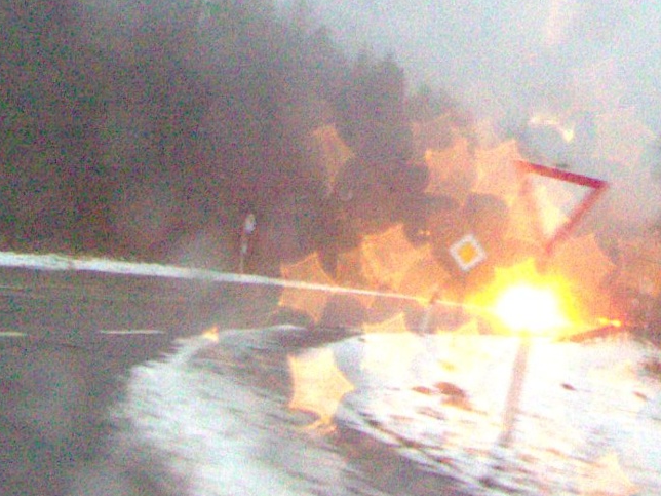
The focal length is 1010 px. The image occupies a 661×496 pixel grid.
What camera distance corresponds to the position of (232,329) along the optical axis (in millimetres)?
17484

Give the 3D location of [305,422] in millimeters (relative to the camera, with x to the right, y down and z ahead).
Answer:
(-194, 1436, 8700)

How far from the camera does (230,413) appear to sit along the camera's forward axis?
8602mm

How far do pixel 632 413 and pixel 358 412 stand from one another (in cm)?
771

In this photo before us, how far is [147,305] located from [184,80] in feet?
128

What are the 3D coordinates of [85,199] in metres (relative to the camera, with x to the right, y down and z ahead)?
(-11.77, -2.22, 51.02)

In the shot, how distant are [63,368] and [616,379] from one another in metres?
14.6

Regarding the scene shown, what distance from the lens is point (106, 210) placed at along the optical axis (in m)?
52.6

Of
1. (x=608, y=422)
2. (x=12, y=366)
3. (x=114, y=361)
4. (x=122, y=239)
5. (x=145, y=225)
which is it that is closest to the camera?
(x=12, y=366)

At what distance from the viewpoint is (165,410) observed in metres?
8.68

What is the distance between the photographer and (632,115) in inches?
313

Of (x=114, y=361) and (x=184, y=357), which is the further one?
(x=184, y=357)

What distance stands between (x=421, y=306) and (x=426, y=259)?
0.93 meters

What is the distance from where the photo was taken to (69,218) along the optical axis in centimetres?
5074

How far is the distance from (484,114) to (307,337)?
9064 millimetres

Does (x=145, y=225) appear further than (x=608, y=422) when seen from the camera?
Yes

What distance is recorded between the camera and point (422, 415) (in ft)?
31.4

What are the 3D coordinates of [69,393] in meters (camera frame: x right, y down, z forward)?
(-2.31, 1.26, 9.36)

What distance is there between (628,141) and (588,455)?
3.07 meters

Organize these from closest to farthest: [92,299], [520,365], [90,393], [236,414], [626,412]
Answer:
[236,414], [90,393], [626,412], [520,365], [92,299]

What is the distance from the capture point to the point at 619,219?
802cm

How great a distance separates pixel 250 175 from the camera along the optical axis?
66.9m

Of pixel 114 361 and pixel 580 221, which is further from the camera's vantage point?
pixel 114 361
